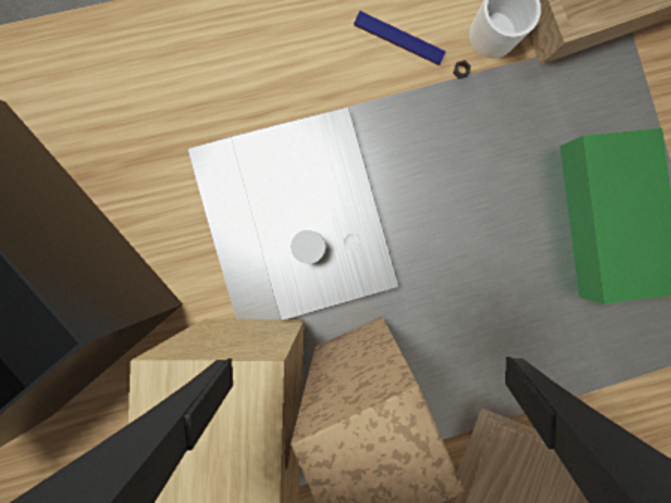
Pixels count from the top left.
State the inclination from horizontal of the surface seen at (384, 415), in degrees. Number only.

0

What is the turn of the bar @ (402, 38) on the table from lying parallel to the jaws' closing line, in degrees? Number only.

25

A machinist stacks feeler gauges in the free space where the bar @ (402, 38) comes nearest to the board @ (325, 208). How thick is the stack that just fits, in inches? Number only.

2.1

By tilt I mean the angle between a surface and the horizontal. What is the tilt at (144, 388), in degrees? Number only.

0

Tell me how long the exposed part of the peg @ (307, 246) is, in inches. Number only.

0.8

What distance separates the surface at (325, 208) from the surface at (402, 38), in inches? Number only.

4.7

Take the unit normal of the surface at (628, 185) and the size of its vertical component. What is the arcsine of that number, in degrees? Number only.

90

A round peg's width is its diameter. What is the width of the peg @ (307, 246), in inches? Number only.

0.7

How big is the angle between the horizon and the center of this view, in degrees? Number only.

88

